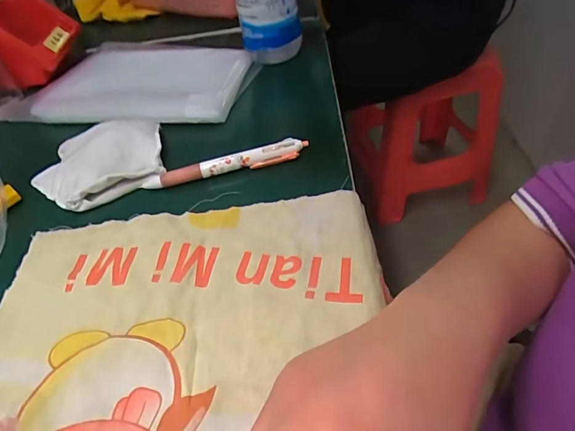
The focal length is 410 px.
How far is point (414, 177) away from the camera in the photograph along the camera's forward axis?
3.848 feet

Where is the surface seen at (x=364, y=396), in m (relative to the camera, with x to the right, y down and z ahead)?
(0.028, 0.065, 0.147)

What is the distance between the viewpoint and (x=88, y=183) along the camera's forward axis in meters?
0.350

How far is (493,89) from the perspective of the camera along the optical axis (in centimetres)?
108.0

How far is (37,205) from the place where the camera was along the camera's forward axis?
35.7 cm

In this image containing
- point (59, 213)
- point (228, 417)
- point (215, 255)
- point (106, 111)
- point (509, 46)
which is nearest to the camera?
point (228, 417)

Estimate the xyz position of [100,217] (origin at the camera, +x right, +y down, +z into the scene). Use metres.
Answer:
(-0.153, 0.002, 0.337)

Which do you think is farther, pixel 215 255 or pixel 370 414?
pixel 215 255

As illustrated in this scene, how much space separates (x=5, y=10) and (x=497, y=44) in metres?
0.989

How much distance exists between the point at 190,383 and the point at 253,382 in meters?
0.036

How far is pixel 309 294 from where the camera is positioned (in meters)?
0.257

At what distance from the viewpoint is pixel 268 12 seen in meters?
0.442

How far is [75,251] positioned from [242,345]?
0.534ft

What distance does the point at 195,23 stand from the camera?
2.101ft

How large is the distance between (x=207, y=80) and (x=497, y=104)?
0.969 meters

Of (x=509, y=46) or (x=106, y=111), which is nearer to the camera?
(x=106, y=111)

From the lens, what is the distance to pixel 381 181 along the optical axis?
1.157 metres

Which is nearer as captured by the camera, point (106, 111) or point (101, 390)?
point (101, 390)

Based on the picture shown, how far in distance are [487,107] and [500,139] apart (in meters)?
0.139

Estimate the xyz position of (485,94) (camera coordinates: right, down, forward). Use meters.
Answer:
(0.513, -0.313, 1.068)

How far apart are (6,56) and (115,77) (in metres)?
0.147

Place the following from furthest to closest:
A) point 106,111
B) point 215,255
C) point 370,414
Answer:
point 106,111 > point 215,255 > point 370,414

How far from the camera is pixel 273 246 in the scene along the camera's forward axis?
29.1 cm
